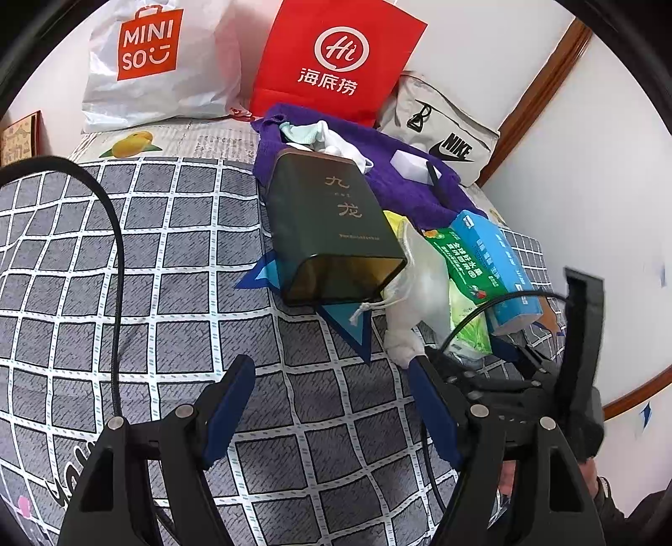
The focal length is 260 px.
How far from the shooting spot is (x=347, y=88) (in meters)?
0.332

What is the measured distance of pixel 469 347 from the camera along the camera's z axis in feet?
0.673

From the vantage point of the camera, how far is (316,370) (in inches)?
6.63

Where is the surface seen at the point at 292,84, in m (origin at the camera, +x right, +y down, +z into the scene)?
(-0.062, -0.336, 0.314)

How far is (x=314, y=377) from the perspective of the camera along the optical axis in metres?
0.165

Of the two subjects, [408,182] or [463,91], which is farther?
[463,91]

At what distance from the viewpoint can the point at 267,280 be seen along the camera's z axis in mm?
183

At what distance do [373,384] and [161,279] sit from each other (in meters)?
0.171

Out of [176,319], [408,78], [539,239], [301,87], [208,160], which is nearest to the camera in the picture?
[176,319]

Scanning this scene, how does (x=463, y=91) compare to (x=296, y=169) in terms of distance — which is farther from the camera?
(x=463, y=91)

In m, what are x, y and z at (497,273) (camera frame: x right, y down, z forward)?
(0.189, -0.021, 0.249)

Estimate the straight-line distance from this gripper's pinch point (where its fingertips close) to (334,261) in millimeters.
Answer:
59

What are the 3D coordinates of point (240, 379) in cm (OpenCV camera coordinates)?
(-3.5, 3.4, 9.3)

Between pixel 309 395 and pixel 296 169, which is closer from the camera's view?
pixel 309 395

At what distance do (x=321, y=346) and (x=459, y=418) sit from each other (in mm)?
124

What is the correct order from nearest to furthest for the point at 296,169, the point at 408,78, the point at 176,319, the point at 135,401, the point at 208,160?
the point at 135,401 → the point at 176,319 → the point at 296,169 → the point at 208,160 → the point at 408,78

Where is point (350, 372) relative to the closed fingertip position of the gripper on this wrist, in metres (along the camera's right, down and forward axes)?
(0.014, 0.022, 0.045)

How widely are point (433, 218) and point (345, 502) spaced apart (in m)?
0.318

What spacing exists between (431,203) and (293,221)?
212mm

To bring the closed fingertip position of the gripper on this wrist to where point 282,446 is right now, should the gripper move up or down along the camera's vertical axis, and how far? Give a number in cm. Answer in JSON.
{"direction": "down", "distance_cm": 5.3}

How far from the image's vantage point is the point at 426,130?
408mm

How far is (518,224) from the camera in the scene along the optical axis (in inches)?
25.27

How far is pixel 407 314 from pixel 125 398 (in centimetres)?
20.6

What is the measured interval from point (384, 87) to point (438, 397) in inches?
18.53

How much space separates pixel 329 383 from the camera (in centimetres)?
16.6

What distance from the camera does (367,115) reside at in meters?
0.384

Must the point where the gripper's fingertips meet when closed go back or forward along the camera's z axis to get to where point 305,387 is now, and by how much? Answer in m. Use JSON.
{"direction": "forward", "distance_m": 0.029}
